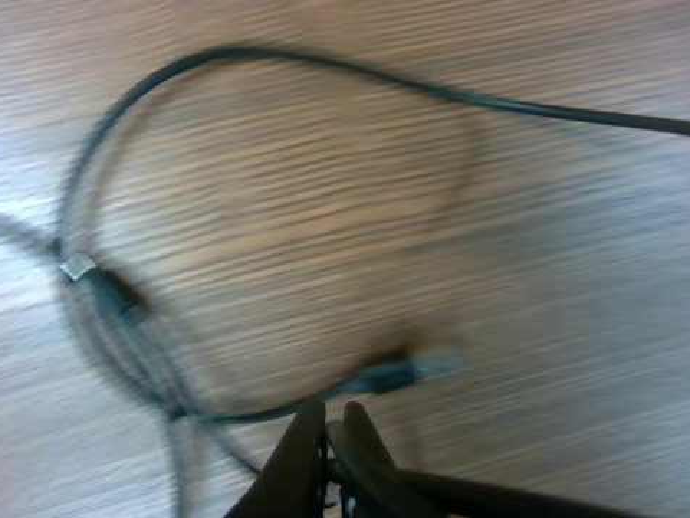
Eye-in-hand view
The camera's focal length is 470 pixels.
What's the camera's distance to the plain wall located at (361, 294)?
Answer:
No plain wall in view, so I can't say.
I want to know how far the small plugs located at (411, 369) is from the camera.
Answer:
158mm, roughly.
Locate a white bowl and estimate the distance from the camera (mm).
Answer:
I don't see any white bowl in this image.
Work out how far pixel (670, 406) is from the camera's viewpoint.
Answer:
Somewhere near 172mm.
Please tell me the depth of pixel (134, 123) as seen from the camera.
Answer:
Looks like 143mm.
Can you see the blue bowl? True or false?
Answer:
false
